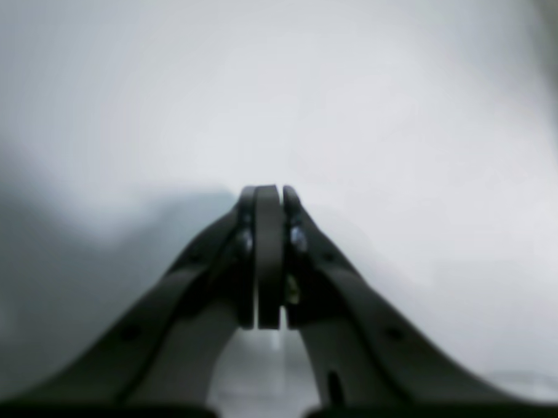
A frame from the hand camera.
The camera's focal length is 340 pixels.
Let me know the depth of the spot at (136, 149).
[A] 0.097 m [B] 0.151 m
[B]
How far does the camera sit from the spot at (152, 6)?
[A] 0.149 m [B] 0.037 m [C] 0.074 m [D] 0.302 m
[A]
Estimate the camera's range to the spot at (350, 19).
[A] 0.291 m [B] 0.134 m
[B]
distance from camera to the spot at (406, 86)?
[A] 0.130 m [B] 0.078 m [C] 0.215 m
[A]
